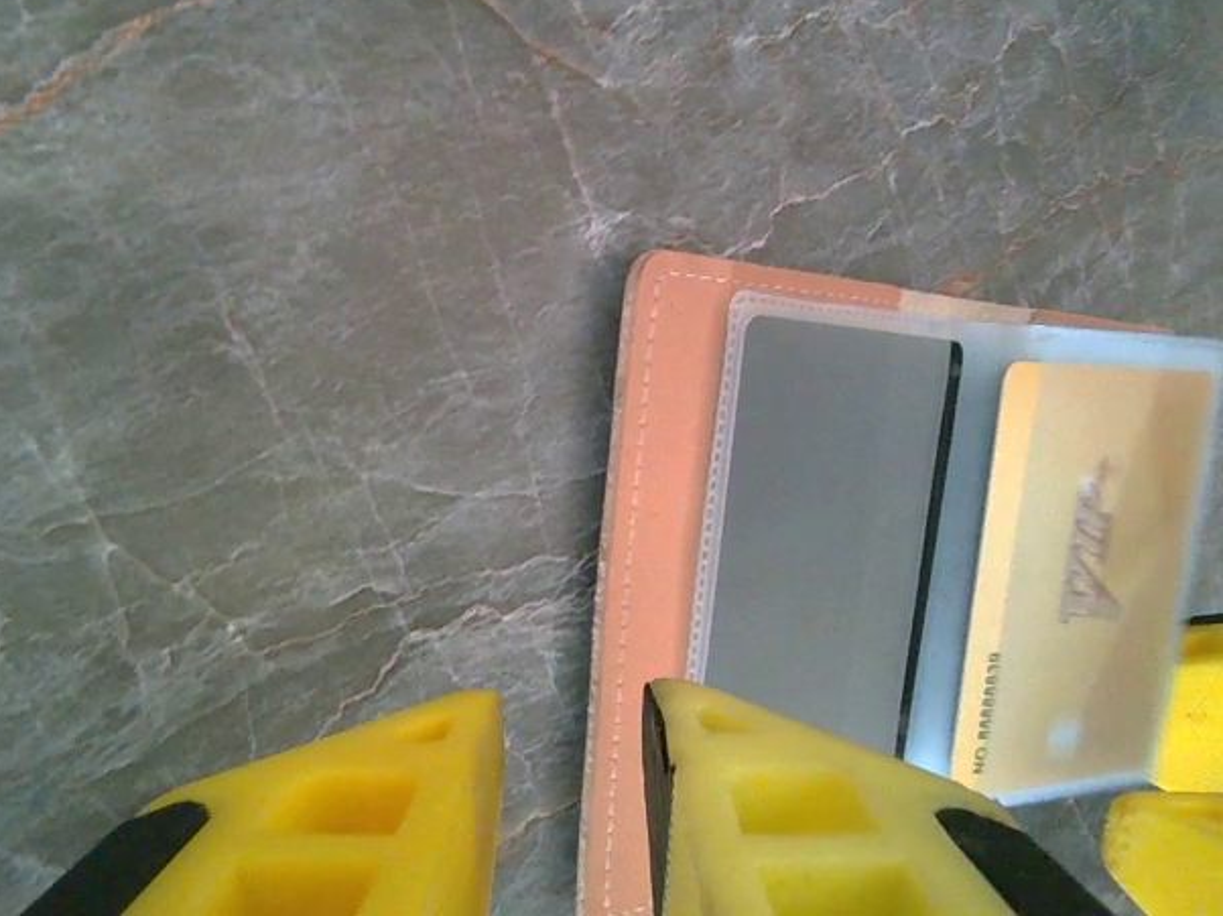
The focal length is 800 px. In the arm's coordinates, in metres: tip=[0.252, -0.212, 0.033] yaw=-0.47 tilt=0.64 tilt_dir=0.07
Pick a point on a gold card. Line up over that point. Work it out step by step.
Gold card: at (1098, 449)
Going straight down, the gripper lands at: (485, 657)
Offset right in the image ≈ 0.122 m
Offset up in the image ≈ 0.021 m
Image right, in the arm's axes = (cos(yaw), sin(yaw)) = (cos(-0.47), sin(-0.47)) = (0.892, -0.453)
Image up, in the arm's axes = (-sin(yaw), cos(yaw)) = (0.453, 0.892)
Move = offset right * image right + offset up * image up = 0.122 * (0.892, -0.453) + 0.021 * (0.453, 0.892) = (0.118, -0.037) m
Target = tip + move = (0.252, -0.212) + (0.118, -0.037) = (0.370, -0.249) m
Length of the move = sqrt(0.118^2 + (-0.037)^2) = 0.124 m
Lined up before moving (within 0.02 m)? 0.124 >= 0.02, so no
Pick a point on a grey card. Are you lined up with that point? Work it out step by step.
Grey card: at (842, 423)
Going straight down, the gripper lands at: (485, 657)
Offset right in the image ≈ 0.060 m
Offset up in the image ≈ 0.030 m
Image right, in the arm's axes = (cos(yaw), sin(yaw)) = (cos(-0.47), sin(-0.47)) = (0.892, -0.453)
Image up, in the arm's axes = (-sin(yaw), cos(yaw)) = (0.453, 0.892)
Move = offset right * image right + offset up * image up = 0.060 * (0.892, -0.453) + 0.030 * (0.453, 0.892) = (0.067, 0.000) m
Target = tip + move = (0.252, -0.212) + (0.067, 0.000) = (0.319, -0.212) m
Length of the move = sqrt(0.067^2 + 0.000^2) = 0.067 m
Lined up (within 0.02 m)? 0.067 >= 0.02, so no
